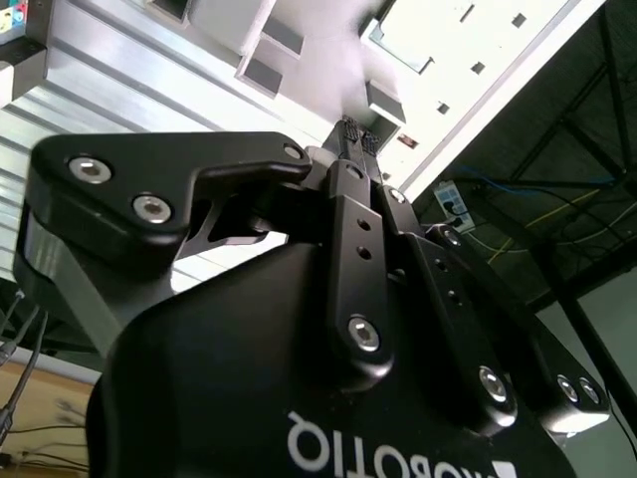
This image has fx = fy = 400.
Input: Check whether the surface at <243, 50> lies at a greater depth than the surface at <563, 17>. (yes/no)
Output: No
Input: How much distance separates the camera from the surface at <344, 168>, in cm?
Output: 12.7
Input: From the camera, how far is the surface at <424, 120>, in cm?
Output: 34.3
